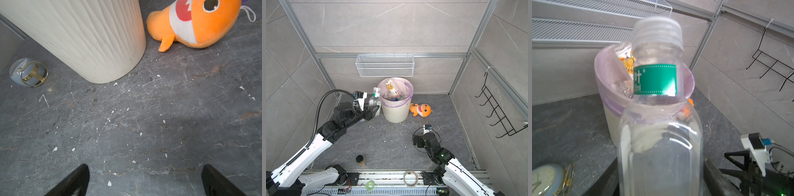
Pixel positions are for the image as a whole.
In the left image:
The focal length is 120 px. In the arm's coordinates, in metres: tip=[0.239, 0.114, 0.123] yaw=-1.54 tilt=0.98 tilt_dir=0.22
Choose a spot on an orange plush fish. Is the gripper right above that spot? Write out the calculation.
Orange plush fish: pixel (194, 23)
Where the gripper would land: (163, 168)
Offset right in the picture ≈ 0.083 m
Offset up in the picture ≈ 0.214 m
Picture right, in the arm's axes = (cos(yaw), sin(yaw)) = (cos(-1.54), sin(-1.54)) = (0.031, -1.000)
Picture up, in the arm's axes = (-sin(yaw), cos(yaw)) = (1.000, 0.031)
Move = offset right · picture right + offset up · picture up = 0.083 · (0.031, -1.000) + 0.214 · (1.000, 0.031) = (0.217, -0.076) m
New position = tip + move = (0.239, 0.114) + (0.217, -0.076) = (0.456, 0.038) m
Length of the move = √(0.217² + (-0.076)²) = 0.230 m
Lined up (within 0.02 m)? 0.230 ≥ 0.02, so no
